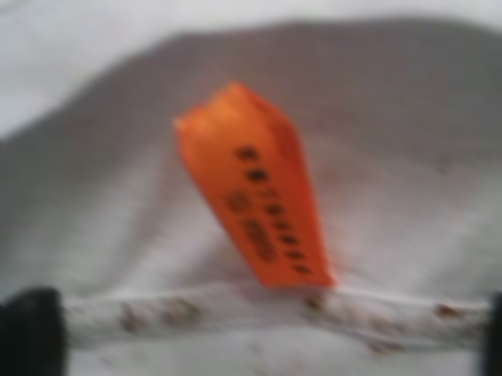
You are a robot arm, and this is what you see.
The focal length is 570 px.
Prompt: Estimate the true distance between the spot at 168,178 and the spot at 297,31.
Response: 3.7 centimeters.

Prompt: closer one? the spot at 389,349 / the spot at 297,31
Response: The spot at 297,31.

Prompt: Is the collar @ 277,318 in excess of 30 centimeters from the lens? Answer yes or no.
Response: No.

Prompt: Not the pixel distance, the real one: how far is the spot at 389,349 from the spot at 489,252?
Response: 2.8 centimeters.

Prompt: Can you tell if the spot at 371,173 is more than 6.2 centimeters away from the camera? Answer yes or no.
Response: Yes.

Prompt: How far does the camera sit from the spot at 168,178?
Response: 10.9 centimeters.

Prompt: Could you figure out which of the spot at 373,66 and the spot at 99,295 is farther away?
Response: The spot at 99,295.

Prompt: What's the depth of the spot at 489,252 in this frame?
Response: 10.9 centimeters.

